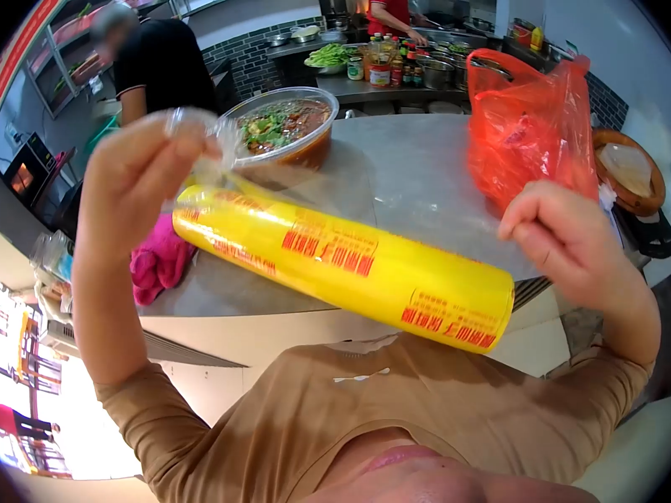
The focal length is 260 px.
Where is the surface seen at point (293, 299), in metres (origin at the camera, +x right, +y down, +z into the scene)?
(-0.051, 0.058, 0.308)

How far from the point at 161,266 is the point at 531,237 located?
429mm

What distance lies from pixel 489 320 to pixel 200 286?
360 mm

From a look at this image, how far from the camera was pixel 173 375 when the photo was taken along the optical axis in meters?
1.32

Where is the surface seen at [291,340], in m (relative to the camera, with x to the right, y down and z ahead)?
(-0.303, 0.602, 1.659)

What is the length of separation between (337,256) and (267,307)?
134mm

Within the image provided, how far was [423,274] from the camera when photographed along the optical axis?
20.8cm

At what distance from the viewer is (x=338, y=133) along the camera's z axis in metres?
0.47

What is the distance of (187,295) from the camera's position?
13.03 inches

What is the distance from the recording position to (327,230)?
239 mm

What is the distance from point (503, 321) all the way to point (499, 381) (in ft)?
0.24

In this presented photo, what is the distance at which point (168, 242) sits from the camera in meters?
0.32

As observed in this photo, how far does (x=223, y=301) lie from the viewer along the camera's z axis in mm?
320

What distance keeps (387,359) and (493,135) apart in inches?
14.04

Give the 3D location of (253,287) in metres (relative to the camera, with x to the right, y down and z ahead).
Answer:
(-0.107, 0.047, 0.323)

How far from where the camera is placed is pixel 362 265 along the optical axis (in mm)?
223

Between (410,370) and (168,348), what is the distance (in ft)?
3.59

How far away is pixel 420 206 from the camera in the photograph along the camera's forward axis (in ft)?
1.16
